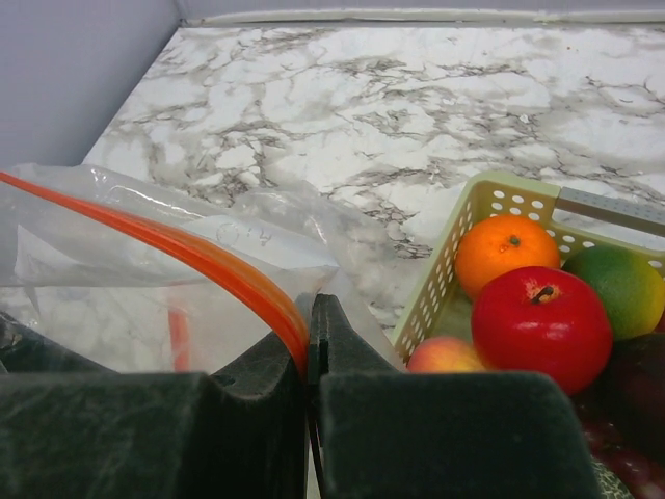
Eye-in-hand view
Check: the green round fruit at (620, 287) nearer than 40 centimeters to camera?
Yes
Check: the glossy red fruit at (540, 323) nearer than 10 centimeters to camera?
No
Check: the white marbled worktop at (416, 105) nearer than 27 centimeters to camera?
No
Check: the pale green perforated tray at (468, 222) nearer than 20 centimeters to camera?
No
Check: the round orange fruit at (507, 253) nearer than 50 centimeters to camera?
Yes
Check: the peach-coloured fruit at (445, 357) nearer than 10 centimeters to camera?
No
